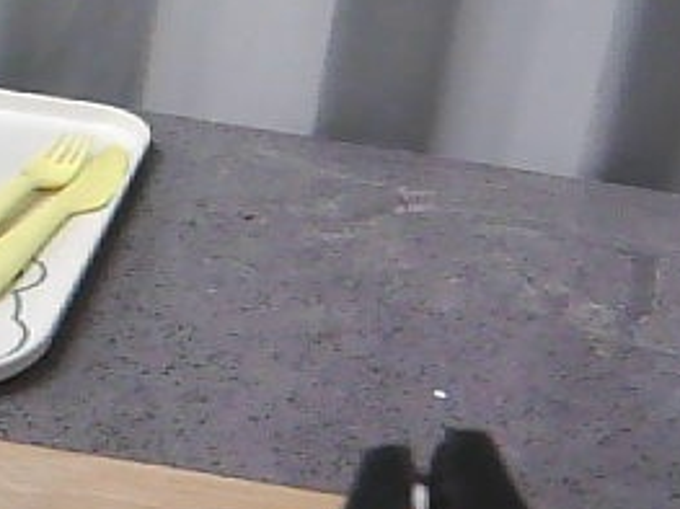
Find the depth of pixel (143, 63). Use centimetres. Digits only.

76.1

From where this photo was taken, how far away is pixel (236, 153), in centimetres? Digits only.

70.0

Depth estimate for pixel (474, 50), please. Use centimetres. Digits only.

73.1

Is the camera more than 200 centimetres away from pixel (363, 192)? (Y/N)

N

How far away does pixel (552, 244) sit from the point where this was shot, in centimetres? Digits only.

65.0

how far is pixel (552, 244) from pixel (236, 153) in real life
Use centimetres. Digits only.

18.0

